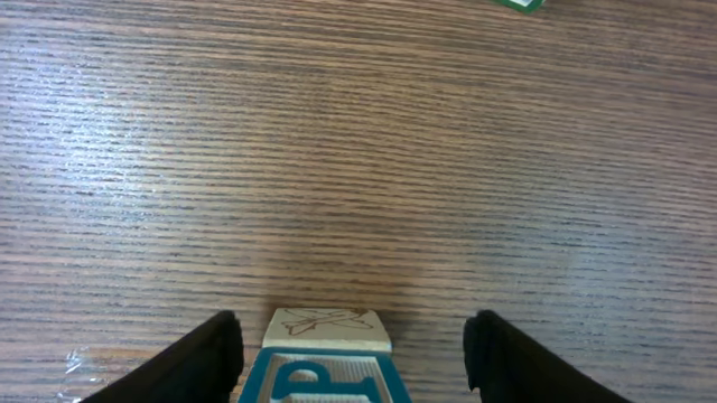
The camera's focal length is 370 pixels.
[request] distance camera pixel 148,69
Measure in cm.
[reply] 10.9 centimeters
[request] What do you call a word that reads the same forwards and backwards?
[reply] A palindrome
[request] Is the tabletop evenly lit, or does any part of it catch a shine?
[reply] There's a pale shine on the left
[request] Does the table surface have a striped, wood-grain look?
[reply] Yes, it does
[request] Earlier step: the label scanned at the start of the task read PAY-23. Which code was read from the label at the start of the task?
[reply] PAY-23
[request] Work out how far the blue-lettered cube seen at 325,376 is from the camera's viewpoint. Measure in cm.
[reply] 7.8 centimeters
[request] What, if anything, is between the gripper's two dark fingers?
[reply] A pale block with a blue-green border and lettering is between the fingers.
